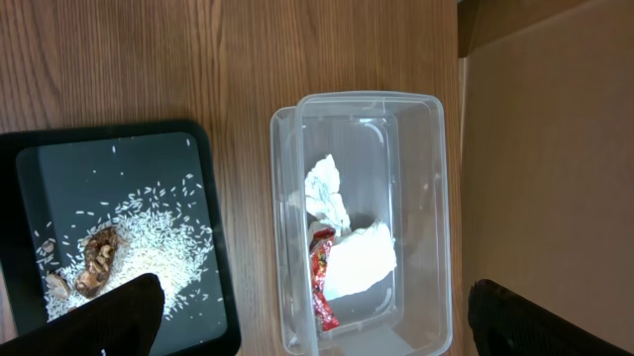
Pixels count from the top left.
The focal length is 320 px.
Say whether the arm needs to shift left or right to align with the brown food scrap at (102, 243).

Left for the brown food scrap at (102, 243).

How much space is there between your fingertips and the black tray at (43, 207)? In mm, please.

Estimated at 347 millimeters.

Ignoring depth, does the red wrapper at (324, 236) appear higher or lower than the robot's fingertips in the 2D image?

In the 2D image, the red wrapper at (324, 236) appears higher than the robot's fingertips.

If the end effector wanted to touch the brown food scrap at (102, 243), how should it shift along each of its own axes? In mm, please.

Move 217 millimeters left, 127 millimeters down and 187 millimeters forward.

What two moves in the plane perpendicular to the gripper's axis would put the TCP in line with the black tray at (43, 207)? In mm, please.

In the gripper's own frame, pointing the fingers straight at the black tray at (43, 207) calls for a shift of 271 millimeters left and 90 millimeters down.

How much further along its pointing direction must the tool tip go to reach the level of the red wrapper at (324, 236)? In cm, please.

Estimated 23.9 centimeters.

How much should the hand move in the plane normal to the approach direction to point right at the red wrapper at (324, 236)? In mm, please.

To center the red wrapper at (324, 236) on the tool axis, the gripper moves 7 millimeters right and 155 millimeters down.

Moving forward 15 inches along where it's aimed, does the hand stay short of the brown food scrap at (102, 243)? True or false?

False.

